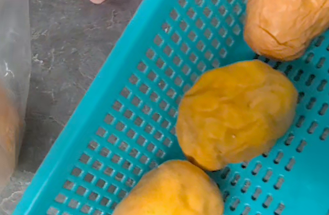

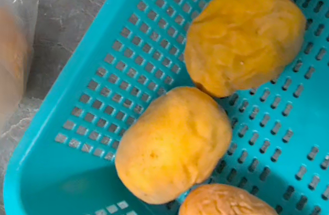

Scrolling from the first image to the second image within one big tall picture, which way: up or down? Down.
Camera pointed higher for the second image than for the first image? No.
